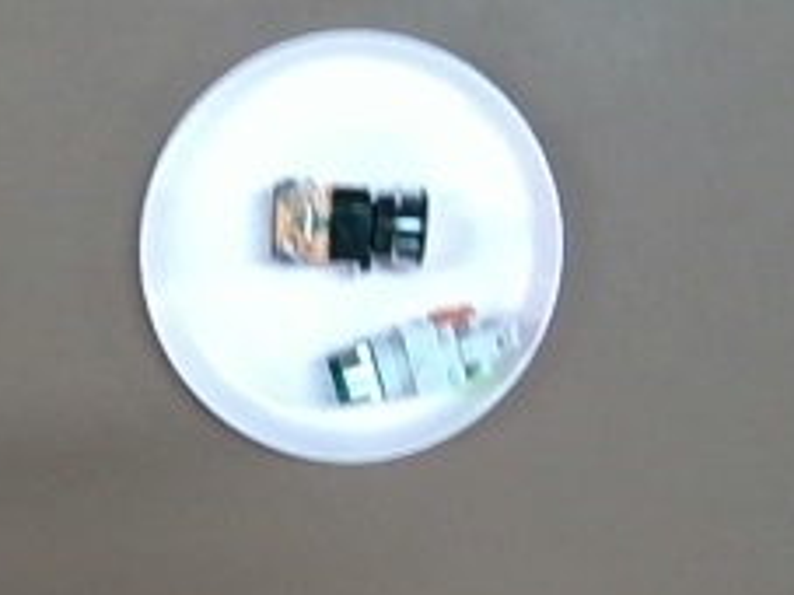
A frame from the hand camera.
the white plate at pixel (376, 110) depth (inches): 23.2
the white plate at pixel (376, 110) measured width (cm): 18.5
